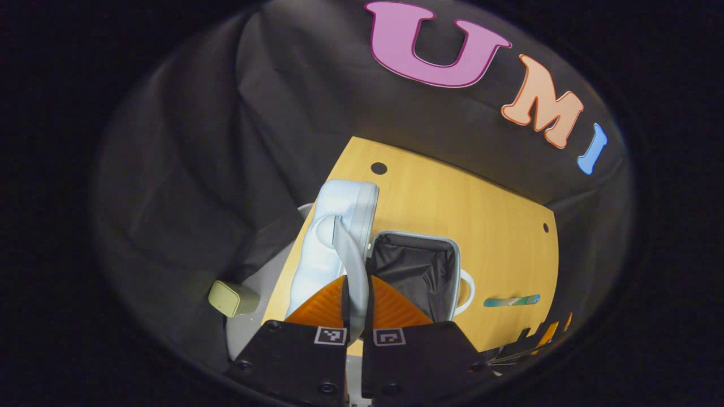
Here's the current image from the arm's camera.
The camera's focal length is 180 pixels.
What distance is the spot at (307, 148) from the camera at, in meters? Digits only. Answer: 0.762
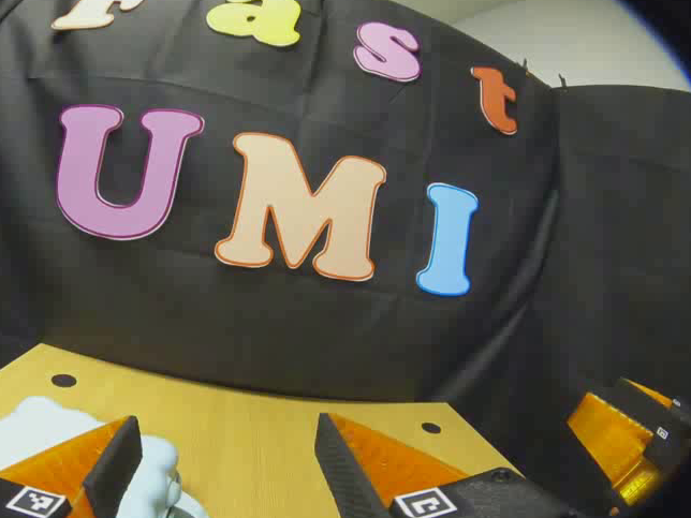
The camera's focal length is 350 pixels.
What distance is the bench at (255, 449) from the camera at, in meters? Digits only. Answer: 0.455
